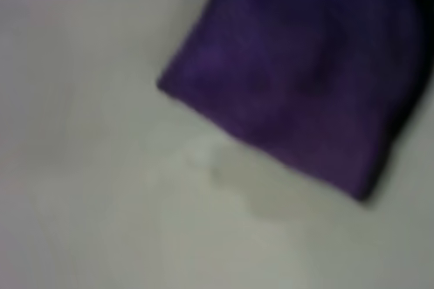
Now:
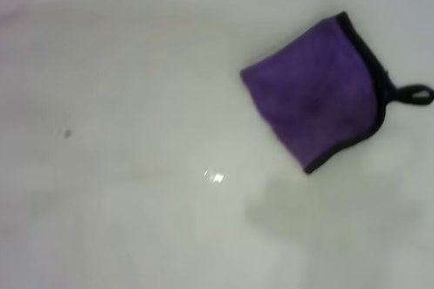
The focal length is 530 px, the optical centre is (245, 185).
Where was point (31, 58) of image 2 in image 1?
out of view
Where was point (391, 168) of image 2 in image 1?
out of view
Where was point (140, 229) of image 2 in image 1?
[66, 257]
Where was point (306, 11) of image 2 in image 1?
out of view
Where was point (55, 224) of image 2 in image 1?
out of view
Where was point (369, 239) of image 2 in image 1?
out of view
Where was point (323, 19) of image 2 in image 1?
out of view
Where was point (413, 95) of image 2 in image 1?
out of view
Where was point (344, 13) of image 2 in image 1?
out of view
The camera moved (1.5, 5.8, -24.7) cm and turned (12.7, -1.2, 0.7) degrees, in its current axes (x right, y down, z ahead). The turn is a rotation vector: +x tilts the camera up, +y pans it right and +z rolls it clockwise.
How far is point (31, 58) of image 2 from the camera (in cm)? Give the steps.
Same point in image 1: out of view, so can't triangulate
Depth by eye ≈ 50.1 cm
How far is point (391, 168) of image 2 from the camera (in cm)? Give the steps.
Same point in image 1: out of view, so can't triangulate
Depth by eye ≈ 50.9 cm
